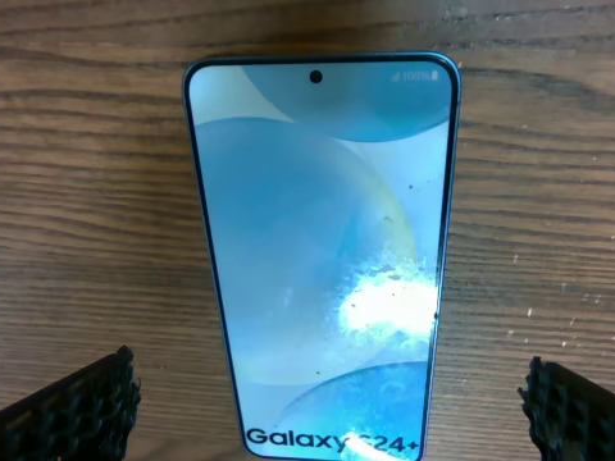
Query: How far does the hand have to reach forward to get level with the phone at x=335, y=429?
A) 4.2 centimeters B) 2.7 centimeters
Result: A
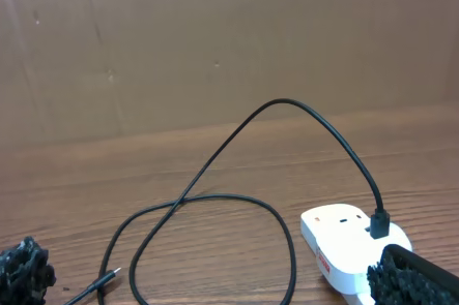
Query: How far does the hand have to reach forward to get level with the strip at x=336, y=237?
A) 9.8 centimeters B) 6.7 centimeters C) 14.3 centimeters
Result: C
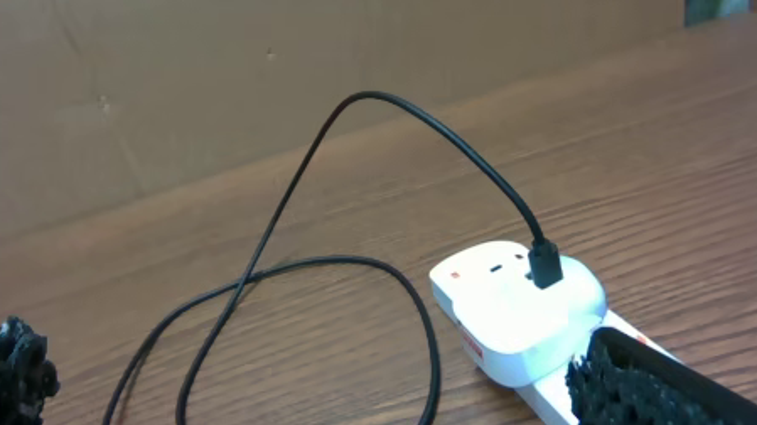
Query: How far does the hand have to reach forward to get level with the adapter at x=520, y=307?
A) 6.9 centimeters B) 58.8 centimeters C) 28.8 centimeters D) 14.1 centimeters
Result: D
